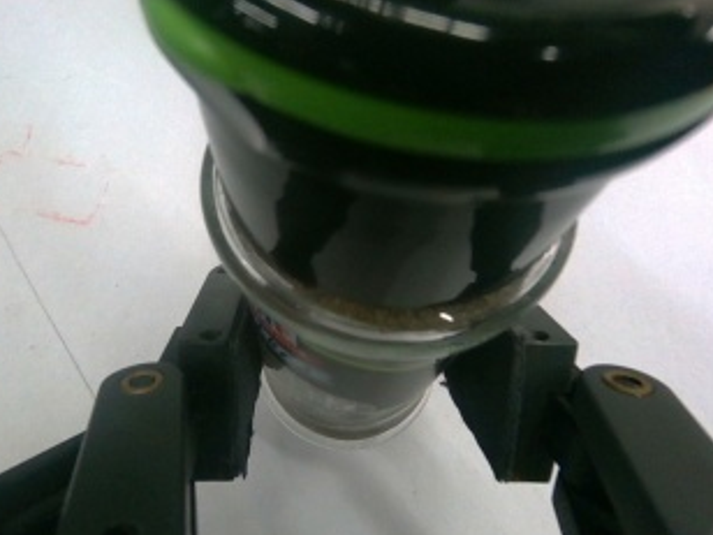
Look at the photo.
Q1. Tell me how far into the scene the surface at (704, 327) sits, measured from the camera. Round it.
A1. In this image, the depth of the surface at (704, 327) is roughly 16cm.

Q2. depth check: the surface at (364, 489) vs the surface at (33, 216), which is farther
A2. Comparing the surface at (364, 489) with the surface at (33, 216), the object at greater depth is the surface at (33, 216).

Q3. Would you say the surface at (274, 457) sits under 21cm away from the camera? Return a boolean.
A3. true

Q4. How far from the camera would you say the surface at (42, 390) is? Round it.
A4. From the lens, the surface at (42, 390) is about 13cm away.

Q5. Is the surface at (376, 512) nearer the camera than the surface at (40, 163), or is it the reverse?
A5. Checking the surface at (376, 512) against the surface at (40, 163), the one with less depth is the surface at (376, 512).

Q6. Please determine how far apart the surface at (376, 512) and the surface at (40, 163) are. Round it.
A6. The 3D distance between the surface at (376, 512) and the surface at (40, 163) comes to 16cm.

Q7. how far is it the surface at (364, 489) to the surface at (704, 327)
Round it.
A7. As the crow flies, the surface at (364, 489) to the surface at (704, 327) is 11cm.

